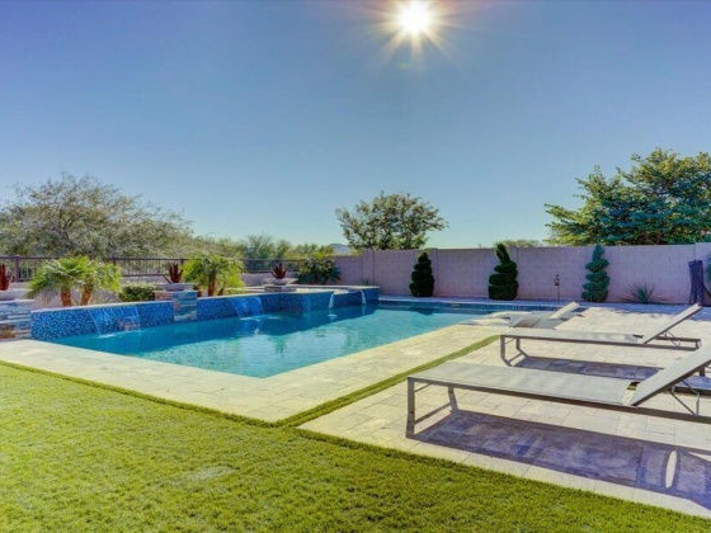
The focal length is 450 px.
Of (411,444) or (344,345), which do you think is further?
(344,345)

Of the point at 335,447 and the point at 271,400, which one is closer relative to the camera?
the point at 335,447

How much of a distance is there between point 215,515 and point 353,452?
3.63 feet

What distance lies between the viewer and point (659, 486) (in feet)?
9.02

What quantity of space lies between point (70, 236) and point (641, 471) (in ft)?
68.5

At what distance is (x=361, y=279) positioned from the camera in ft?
69.1

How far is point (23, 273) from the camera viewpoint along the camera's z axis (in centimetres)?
1249

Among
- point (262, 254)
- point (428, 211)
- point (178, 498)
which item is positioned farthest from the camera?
point (428, 211)

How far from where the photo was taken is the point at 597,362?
629 cm

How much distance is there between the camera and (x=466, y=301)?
54.2 ft

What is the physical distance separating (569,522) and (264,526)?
1.56 metres

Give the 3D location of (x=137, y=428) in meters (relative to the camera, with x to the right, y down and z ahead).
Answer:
(-1.79, 1.33, 3.72)

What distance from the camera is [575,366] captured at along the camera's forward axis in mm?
6079

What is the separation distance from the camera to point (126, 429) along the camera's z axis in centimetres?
369

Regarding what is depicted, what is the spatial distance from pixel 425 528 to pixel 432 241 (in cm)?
2689

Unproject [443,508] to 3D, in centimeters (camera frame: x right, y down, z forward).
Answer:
(48, 133, 250)

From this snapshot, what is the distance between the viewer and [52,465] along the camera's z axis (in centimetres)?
303

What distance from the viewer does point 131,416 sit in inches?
158

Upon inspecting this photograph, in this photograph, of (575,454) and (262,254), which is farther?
(262,254)

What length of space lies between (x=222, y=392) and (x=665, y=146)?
68.0 feet

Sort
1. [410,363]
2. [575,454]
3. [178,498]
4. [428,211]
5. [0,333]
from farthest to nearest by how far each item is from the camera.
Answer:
[428,211] > [0,333] > [410,363] > [575,454] > [178,498]

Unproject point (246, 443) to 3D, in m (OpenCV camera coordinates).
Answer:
(-0.81, 1.32, 3.39)

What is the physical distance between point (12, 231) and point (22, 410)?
17656 mm
